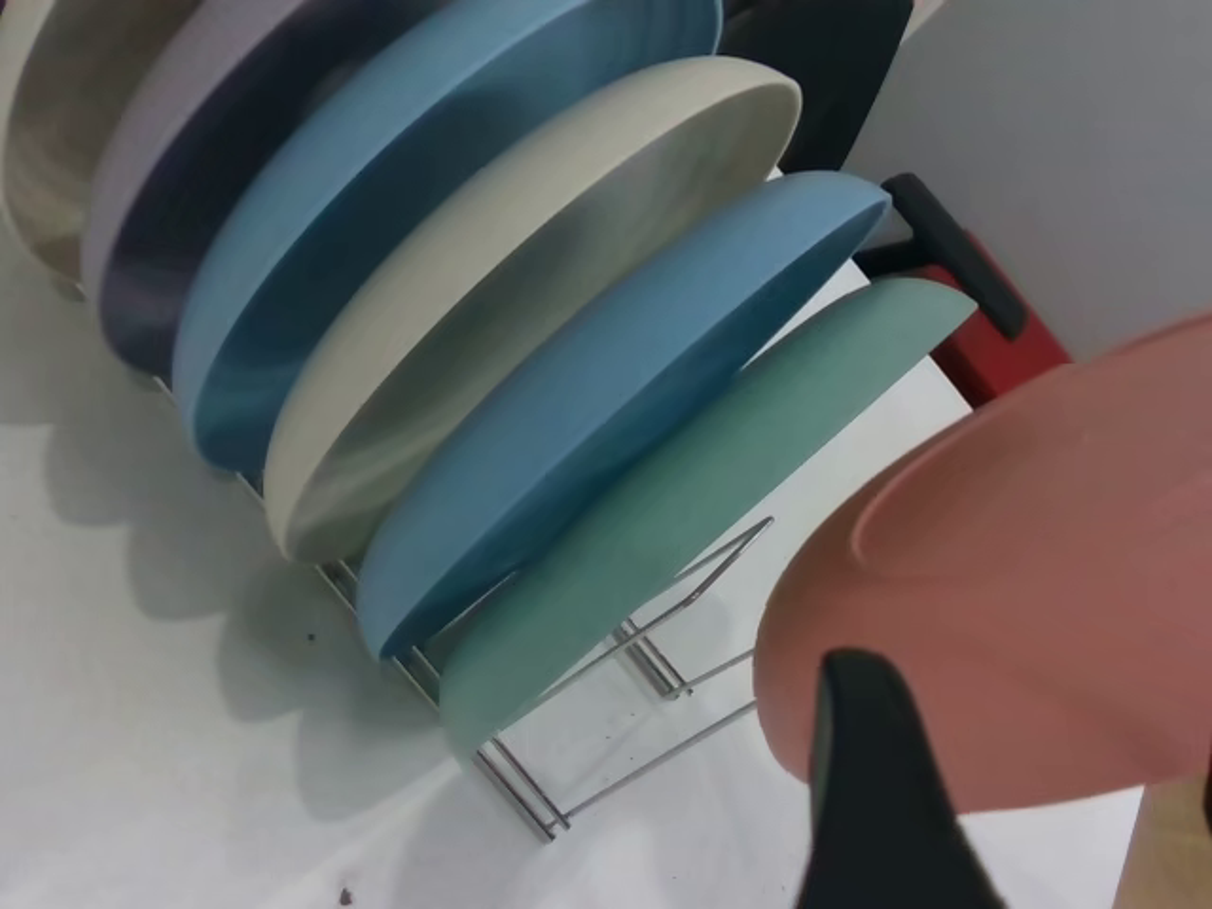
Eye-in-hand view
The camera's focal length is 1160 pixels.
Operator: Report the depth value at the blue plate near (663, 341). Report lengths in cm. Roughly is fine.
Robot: The camera is 27 cm from the blue plate near (663, 341).
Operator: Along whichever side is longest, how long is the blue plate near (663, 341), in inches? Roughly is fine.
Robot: About 7 in.
